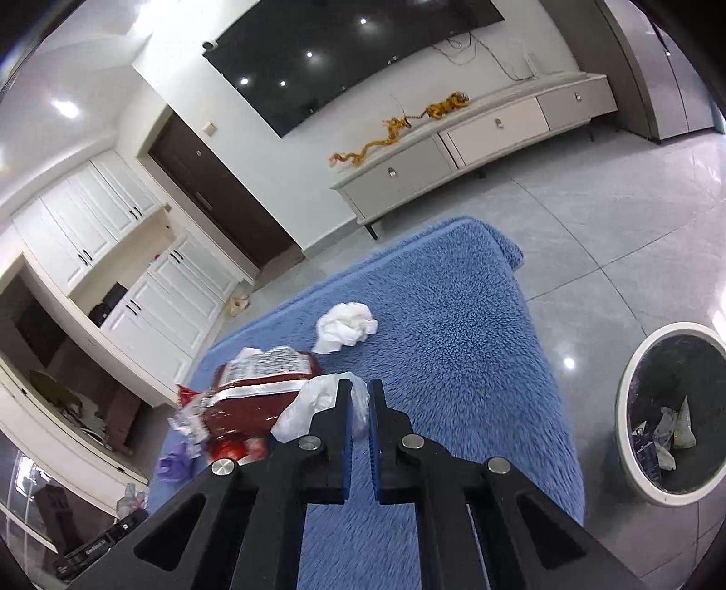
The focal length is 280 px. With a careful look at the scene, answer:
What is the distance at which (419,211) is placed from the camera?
1.506m

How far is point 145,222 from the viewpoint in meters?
2.038

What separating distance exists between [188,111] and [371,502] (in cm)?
224.7

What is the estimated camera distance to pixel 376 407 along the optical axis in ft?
0.351

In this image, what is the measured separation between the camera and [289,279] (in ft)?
6.815

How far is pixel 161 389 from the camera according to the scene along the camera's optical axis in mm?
1768

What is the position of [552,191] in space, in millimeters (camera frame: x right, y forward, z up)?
(855, 918, 549)

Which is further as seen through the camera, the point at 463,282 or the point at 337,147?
the point at 337,147

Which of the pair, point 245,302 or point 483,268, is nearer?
point 483,268

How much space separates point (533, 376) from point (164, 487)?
527 millimetres

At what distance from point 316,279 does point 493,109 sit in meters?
1.449

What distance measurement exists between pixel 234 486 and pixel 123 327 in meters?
2.388

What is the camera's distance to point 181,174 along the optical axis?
217.8cm

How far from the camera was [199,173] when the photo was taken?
217.8cm

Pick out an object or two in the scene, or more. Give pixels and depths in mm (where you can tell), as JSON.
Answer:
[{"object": "white trash bin", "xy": [629, 418]}, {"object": "white plastic bag", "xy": [318, 404]}, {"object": "dark red snack bag", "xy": [259, 390], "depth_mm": 219}, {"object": "white tissue wad", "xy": [347, 327], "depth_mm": 258}, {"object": "low TV cabinet", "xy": [477, 136], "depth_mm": 1105}]

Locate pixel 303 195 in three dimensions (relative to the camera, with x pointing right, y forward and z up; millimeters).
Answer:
(-372, 1728, 807)

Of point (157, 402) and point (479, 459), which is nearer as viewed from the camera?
point (479, 459)

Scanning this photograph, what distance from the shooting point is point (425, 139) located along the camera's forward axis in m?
1.157
